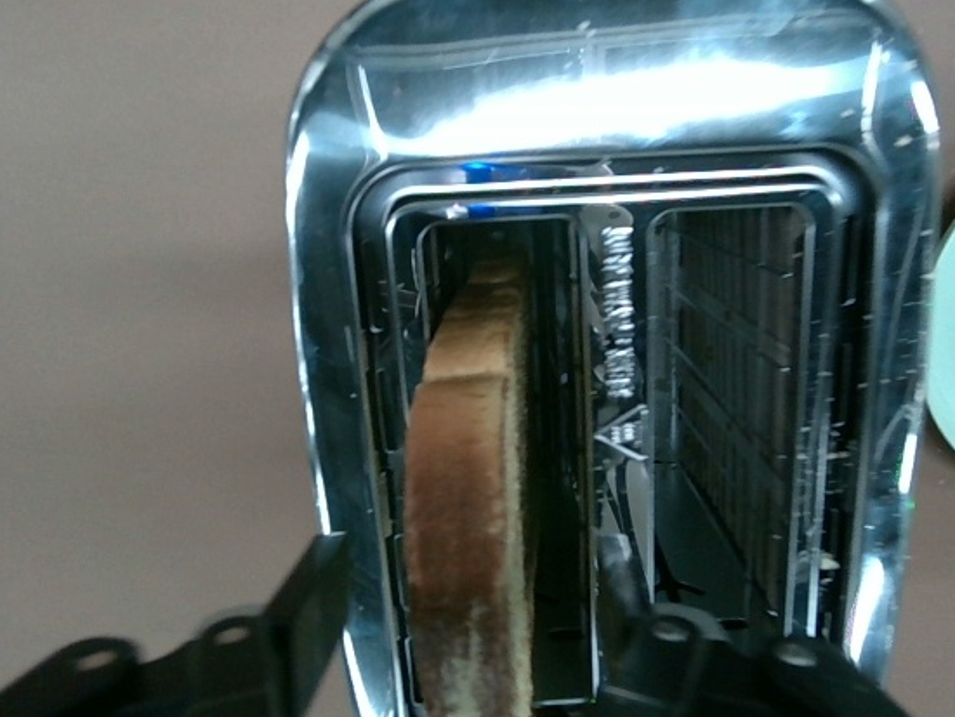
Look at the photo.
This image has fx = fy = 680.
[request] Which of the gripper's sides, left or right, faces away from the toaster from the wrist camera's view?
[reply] left
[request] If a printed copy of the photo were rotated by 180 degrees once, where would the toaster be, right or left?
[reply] left
